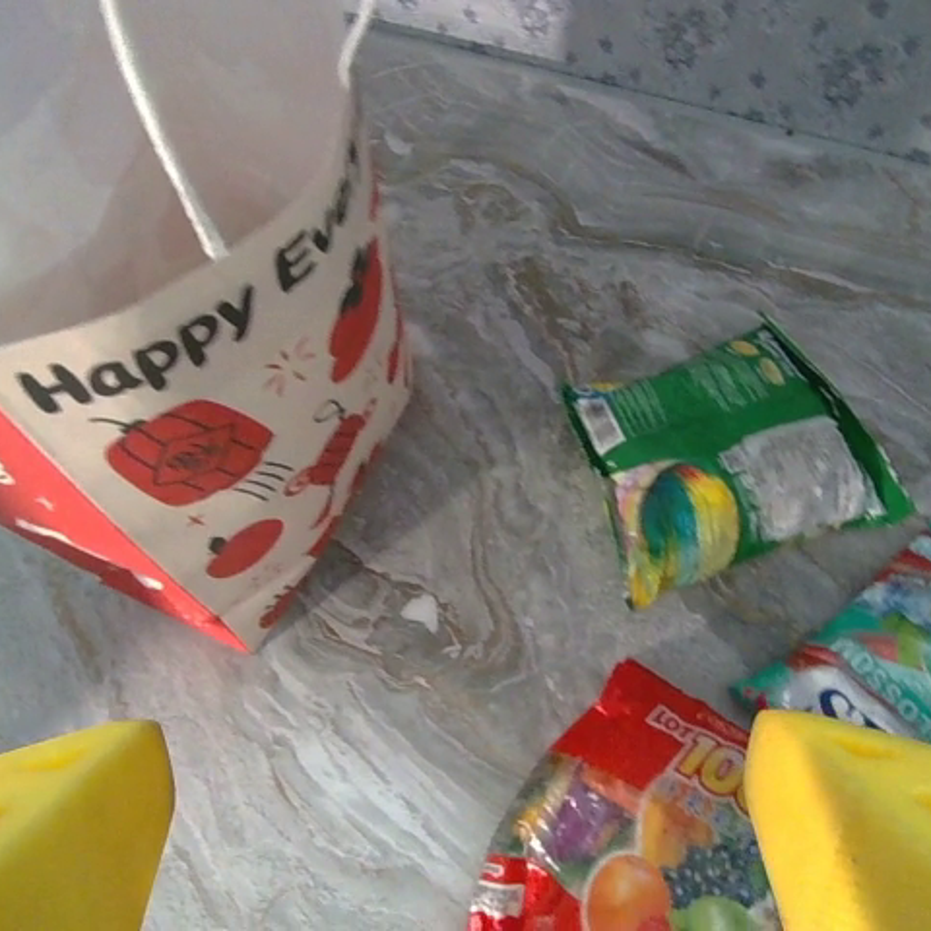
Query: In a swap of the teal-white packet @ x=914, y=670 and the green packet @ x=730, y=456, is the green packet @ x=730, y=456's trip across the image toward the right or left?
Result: Right
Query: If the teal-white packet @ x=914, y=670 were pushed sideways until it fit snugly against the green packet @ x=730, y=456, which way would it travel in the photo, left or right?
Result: Left
